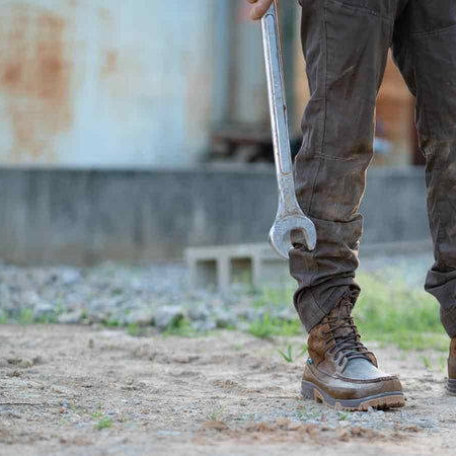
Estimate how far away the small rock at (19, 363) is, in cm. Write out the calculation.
Opposite edges: (6, 361), (34, 363)
True span ≈ 9.1 cm
Span in the image = √((34 − 6)² + (363 − 361)²) = 28 px
Focal length ≈ 1900 px
Depth = focal length × true span / span in the image = 1900 × 9.1 / 28 = 617.5 cm
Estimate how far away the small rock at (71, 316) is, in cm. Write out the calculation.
Opposite edges: (57, 319), (82, 315)
True span ≈ 11.2 cm
Span in the image = √((82 − 57)² + (319 − 315)²) = 25 px
Depth = focal length × true span / span in the image = 1900 × 11.2 / 25 = 851.2 cm
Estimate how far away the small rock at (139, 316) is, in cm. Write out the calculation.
Opposite edges: (125, 317), (153, 317)
True span ≈ 11.9 cm
Span in the image = 153 − 125 = 28 px
Depth = focal length × true span / span in the image = 1900 × 11.9 / 28 = 807.5 cm
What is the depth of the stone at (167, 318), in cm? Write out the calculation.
Opposite edges: (154, 316), (185, 316)
True span ≈ 13.5 cm
Span in the image = 185 − 154 = 31 px
Depth = focal length × true span / span in the image = 1900 × 13.5 / 31 = 827.4 cm
